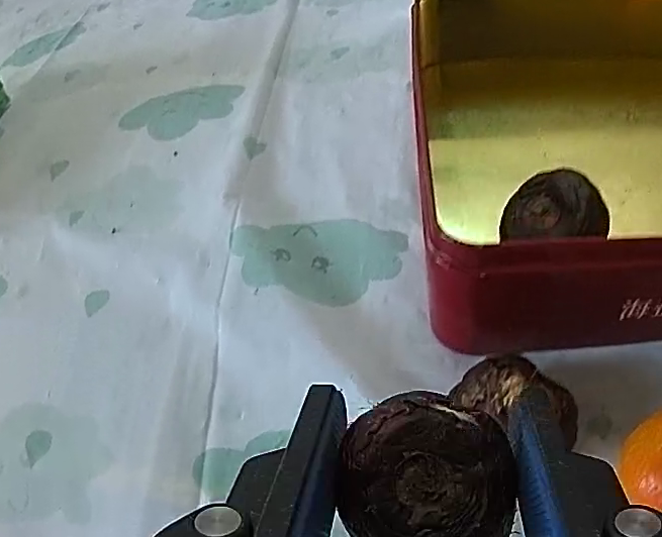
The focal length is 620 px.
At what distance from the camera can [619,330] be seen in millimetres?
185

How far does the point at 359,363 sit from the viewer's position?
0.20m

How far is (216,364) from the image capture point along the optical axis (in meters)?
0.21

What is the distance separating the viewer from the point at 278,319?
217mm

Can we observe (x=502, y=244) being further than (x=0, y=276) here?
No

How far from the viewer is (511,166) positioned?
25.5 cm

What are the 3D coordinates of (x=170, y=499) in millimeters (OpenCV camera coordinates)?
(-52, 72, 182)

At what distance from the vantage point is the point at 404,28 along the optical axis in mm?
343

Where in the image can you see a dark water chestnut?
(424,495)

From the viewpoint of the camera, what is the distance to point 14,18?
0.47 meters

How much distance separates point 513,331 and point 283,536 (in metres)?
0.13

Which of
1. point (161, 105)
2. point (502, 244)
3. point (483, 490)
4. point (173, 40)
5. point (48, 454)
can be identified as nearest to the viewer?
point (483, 490)

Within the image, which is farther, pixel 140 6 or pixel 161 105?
pixel 140 6

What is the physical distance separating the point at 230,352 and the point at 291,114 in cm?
13.7

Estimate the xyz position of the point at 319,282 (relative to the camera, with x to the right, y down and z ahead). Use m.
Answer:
(-0.004, 0.005, 0.228)

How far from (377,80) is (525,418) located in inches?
9.61

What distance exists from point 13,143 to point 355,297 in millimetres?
239

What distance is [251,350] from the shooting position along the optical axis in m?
0.21
